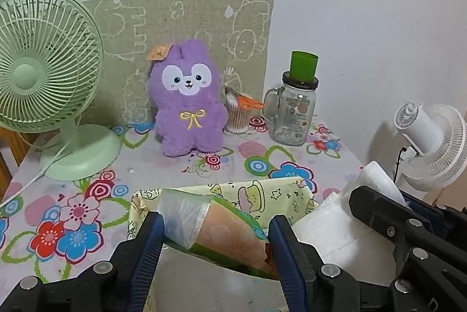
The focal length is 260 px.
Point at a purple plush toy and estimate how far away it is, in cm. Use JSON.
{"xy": [184, 83], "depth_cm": 45.1}
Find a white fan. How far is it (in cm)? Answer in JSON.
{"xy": [435, 171], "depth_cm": 53.8}
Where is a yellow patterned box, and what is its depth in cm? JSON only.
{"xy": [207, 305], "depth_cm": 25.1}
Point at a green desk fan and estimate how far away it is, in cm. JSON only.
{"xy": [34, 51], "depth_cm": 24.6}
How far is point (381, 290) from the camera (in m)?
0.064
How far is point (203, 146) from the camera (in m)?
0.479
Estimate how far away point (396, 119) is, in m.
0.616
